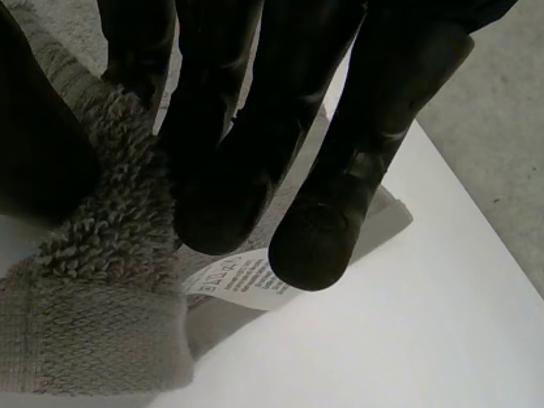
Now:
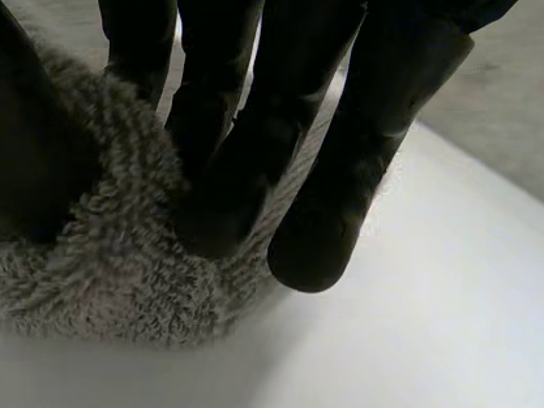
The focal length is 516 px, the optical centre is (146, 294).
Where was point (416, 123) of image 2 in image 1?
hidden
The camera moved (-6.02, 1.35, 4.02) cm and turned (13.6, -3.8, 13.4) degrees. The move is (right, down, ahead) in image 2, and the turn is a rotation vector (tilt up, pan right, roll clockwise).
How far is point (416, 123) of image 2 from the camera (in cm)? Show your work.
Match in image 1: hidden, so can't triangulate
Estimated depth ≈ 57.8 cm
